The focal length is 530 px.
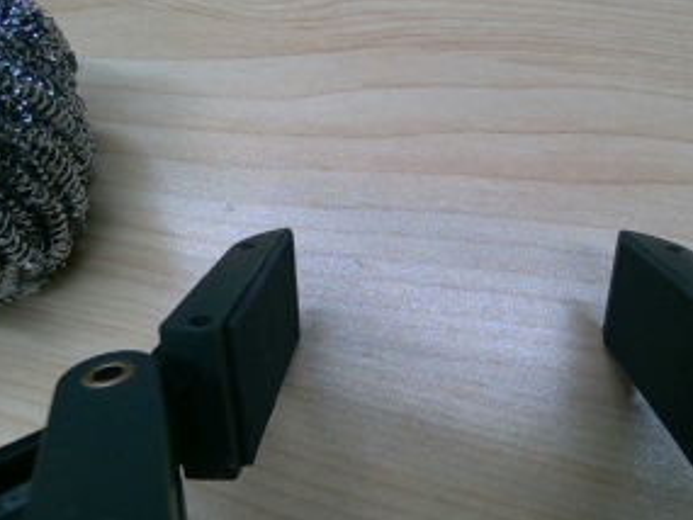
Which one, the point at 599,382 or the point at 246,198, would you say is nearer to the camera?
the point at 599,382

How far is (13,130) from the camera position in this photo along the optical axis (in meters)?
0.096

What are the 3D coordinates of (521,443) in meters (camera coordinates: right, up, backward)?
(0.033, -0.034, -0.095)

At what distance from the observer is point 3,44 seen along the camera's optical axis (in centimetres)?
10.0

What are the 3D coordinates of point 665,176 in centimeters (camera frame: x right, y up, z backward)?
(7.7, 2.0, -11.9)

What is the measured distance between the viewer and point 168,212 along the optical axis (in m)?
0.127

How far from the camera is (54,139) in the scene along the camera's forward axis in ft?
0.341

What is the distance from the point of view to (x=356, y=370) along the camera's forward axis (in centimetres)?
10.5

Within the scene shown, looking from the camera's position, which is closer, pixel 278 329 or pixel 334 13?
pixel 278 329

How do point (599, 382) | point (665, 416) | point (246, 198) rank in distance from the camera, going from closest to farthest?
point (665, 416) → point (599, 382) → point (246, 198)

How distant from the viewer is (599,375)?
9.9cm

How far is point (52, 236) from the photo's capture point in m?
0.108

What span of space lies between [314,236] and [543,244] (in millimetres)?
51

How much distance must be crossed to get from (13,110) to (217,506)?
77 mm

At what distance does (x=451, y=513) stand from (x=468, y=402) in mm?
20

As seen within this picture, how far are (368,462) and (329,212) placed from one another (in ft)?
0.180

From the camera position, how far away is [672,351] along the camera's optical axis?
0.231ft

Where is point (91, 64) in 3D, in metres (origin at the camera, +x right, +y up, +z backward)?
(-0.069, 0.054, -0.152)

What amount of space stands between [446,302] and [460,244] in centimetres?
1.4

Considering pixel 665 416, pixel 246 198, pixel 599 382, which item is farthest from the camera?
pixel 246 198

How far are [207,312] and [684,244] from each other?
0.336ft

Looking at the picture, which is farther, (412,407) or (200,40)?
(200,40)

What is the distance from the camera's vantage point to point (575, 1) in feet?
0.490
